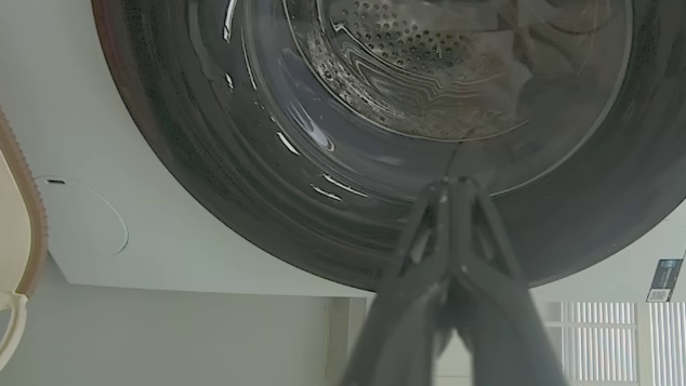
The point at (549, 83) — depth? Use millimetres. 440 millimetres.
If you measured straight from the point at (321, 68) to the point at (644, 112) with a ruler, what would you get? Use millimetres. I get 292 millimetres.
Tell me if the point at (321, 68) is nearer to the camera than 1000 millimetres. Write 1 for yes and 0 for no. 1
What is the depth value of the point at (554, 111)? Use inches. Looks like 17.5 inches.
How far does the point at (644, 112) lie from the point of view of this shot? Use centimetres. It's 38.6 centimetres away.
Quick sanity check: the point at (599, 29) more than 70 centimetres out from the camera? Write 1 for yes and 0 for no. 0
